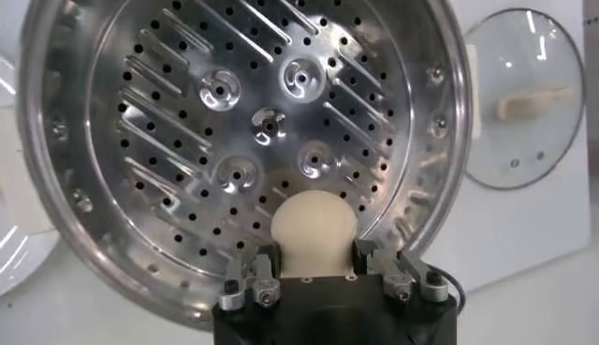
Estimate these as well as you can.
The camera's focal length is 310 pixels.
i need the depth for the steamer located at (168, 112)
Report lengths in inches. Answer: 9.9 in.
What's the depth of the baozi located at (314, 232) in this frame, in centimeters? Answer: 22.7 cm.
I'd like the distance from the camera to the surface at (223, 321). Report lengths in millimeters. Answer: 134 mm.
